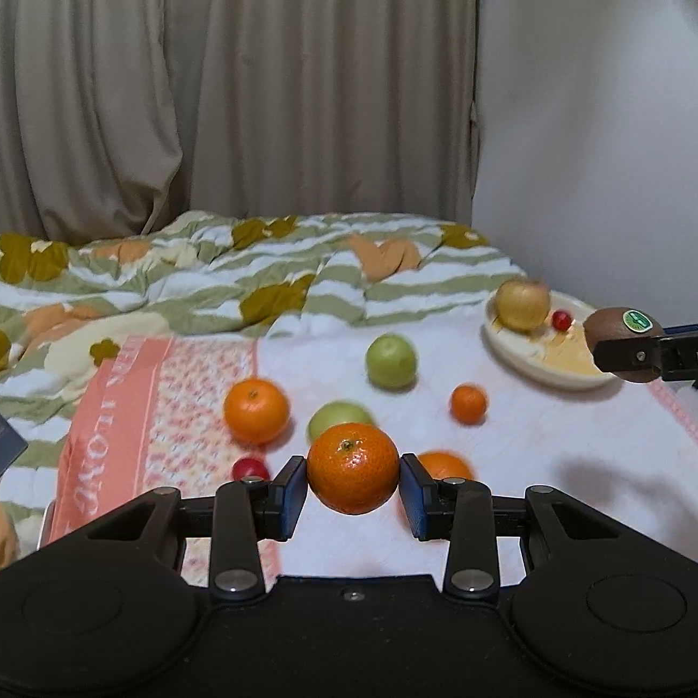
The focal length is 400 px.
If the small orange near (467,403) were shoved sideways into the round orange mandarin near (353,467), which side of the small orange near (467,403) would take the hit, right or left, as the camera sees it?
Left.
Would it be correct to say the round orange mandarin near (353,467) sits farther from the lens than the small orange near (467,403)?
No.
Which side of the small orange near (467,403) would I tap, left or right as seen in the image, to move it farther from the round orange mandarin near (353,467)?
Left.
